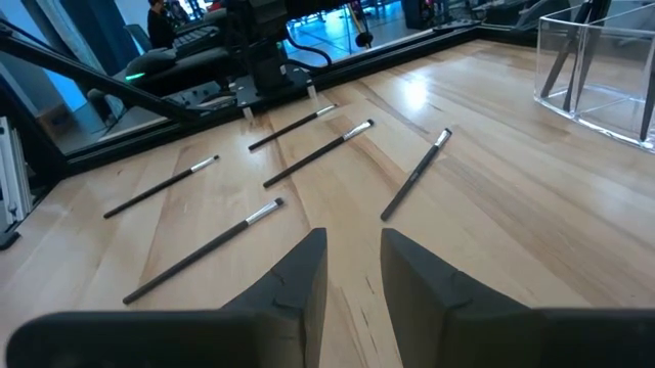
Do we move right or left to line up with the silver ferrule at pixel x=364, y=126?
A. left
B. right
B. right

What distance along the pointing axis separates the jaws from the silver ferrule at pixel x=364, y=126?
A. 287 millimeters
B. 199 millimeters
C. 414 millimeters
A. 287 millimeters

